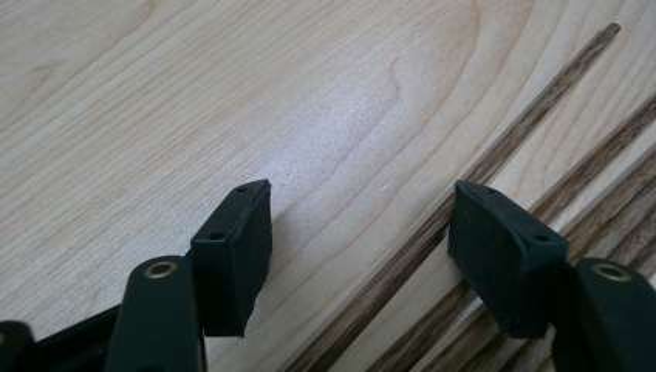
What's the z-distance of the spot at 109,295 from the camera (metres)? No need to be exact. About 0.10 m
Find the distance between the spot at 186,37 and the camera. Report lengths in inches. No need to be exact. About 5 in
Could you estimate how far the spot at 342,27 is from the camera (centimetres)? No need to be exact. About 14 cm
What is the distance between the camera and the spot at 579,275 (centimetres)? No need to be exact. About 6 cm
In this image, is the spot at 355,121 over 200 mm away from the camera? No
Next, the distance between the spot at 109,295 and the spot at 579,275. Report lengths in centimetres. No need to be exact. About 12 cm
